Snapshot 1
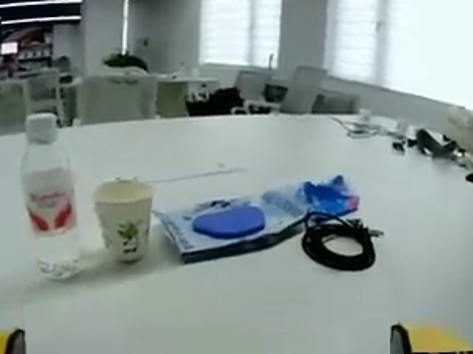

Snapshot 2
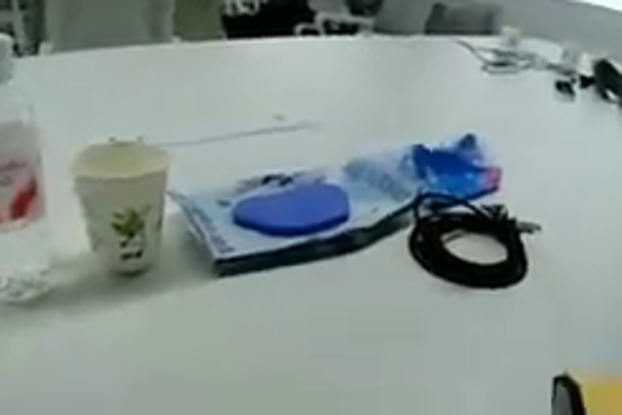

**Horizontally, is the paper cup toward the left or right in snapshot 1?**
Left.

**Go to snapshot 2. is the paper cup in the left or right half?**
Left.

